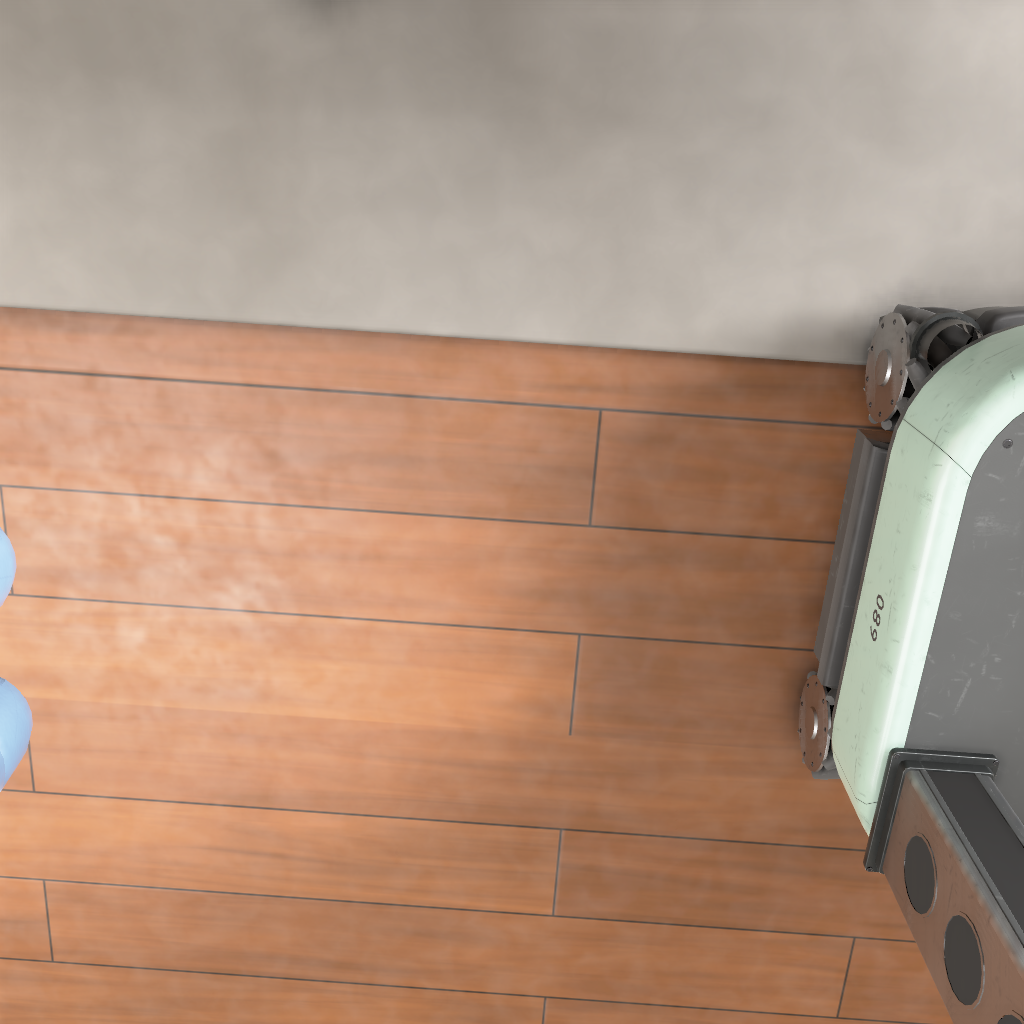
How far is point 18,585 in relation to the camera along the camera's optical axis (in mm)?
1183

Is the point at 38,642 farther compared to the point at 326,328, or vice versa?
the point at 38,642

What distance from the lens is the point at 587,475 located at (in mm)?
1120

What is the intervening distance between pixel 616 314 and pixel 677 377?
10.2 cm

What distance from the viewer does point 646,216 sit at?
3.314 ft

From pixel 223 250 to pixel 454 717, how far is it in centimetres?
61.4

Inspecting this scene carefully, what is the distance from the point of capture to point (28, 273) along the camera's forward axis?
3.432 ft

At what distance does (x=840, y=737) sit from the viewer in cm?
101.1

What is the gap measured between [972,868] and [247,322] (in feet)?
2.84

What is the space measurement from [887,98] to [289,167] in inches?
23.84

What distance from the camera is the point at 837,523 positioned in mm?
1130

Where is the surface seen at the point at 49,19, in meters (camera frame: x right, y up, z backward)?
(-0.458, 0.488, -0.966)

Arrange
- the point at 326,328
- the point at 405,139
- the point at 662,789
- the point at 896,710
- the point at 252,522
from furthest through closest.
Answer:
the point at 662,789 → the point at 252,522 → the point at 326,328 → the point at 405,139 → the point at 896,710

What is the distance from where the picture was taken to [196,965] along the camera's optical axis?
1362mm

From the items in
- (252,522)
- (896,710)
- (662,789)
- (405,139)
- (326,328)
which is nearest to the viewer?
(896,710)

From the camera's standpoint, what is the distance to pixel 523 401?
3.590 ft

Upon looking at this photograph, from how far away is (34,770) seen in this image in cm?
126.7

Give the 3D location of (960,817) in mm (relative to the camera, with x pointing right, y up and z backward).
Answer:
(389, -265, -846)

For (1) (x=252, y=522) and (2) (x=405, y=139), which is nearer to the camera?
(2) (x=405, y=139)

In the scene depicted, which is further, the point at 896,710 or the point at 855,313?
the point at 855,313

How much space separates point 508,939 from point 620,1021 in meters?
0.21

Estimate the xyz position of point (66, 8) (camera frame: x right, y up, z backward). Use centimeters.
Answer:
(-44.0, 49.7, -96.3)

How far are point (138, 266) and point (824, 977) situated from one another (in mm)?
1259
